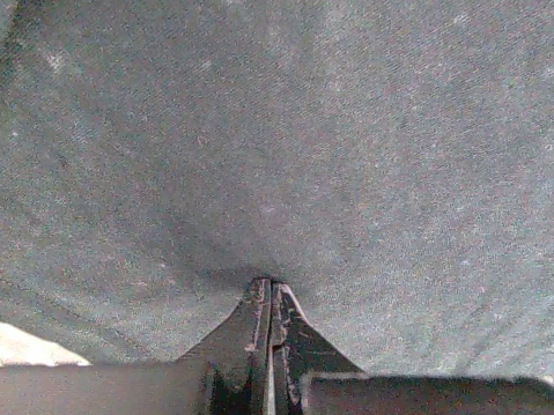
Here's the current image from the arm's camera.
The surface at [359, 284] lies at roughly 14.8 centimetres from the camera.
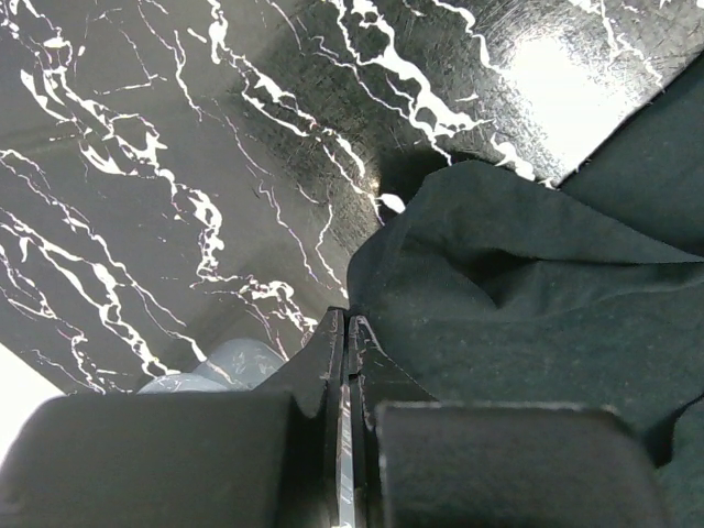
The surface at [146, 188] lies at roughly 28.3 centimetres from the camera.
